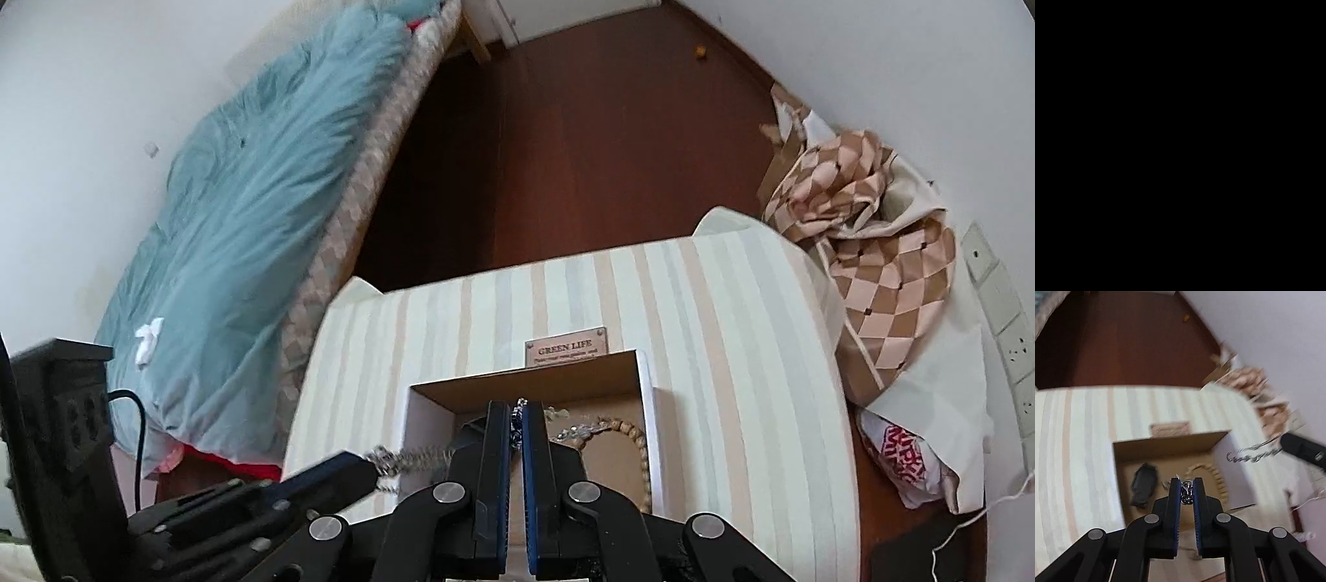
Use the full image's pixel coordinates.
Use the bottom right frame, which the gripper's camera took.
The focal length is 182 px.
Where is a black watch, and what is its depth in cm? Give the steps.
Location: (1143, 485)
Endpoints: (1131, 482), (1155, 490)
Apparent size = sqrt((1155 - 1131)**2 + (490 - 482)**2) = 25 px
Physical size ~ 3.1 cm
Depth = focal length * physical size / apparent size = 182 * 3.1 / 25 = 22.6 cm
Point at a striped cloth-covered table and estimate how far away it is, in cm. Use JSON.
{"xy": [1059, 447], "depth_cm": 24.5}
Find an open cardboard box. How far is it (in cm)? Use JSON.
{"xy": [1136, 445], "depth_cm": 23.5}
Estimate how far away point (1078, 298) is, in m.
1.248
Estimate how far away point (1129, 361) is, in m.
1.007
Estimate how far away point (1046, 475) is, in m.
0.218
